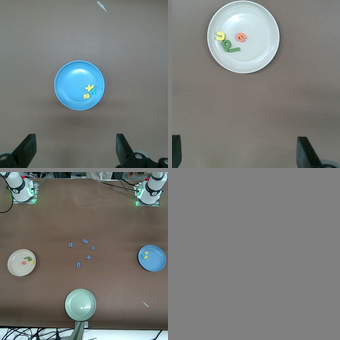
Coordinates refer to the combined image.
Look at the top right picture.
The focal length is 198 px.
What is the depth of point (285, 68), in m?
0.582
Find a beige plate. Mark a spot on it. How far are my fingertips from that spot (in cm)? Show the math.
Where the fingertips would meet: pixel (240, 140), depth ≈ 16.4 cm
Beige plate: pixel (258, 17), depth ≈ 54.7 cm
Ahead = object depth - fingertip depth = 54.7 - 16.4 = 38.3 cm
Right of the fingertips ≈ 2.3 cm
Down from the fingertips ≈ -20.3 cm
Distance = sqrt(ahead^2 + right^2 + down^2) = sqrt(38.3^2 + 2.3^2 + (-20.3)^2) = 43.4 cm
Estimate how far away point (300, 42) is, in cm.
56.7
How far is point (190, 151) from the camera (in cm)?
64.2
